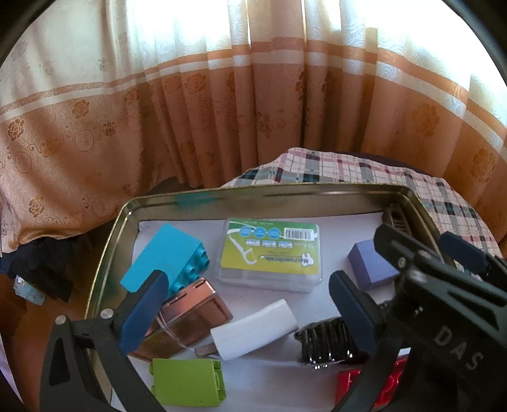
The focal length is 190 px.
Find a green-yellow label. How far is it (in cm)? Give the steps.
Position in the image: (256, 245)
Edge pixels: (225, 242), (318, 250)
Span in pixels = √((318 − 225)² + (250 − 242)²) = 93 px
Real span ≈ 7.0 cm
Distance from the camera = focal length × real span ÷ span in pixels = 190 × 7.0 ÷ 93 = 14.3 cm
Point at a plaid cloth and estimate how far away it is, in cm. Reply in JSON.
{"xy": [298, 165], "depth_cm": 25.0}
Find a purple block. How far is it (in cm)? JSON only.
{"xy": [372, 269], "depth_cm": 12.7}
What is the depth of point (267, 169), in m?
0.242
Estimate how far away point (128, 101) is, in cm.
69.6
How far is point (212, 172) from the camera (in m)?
0.867
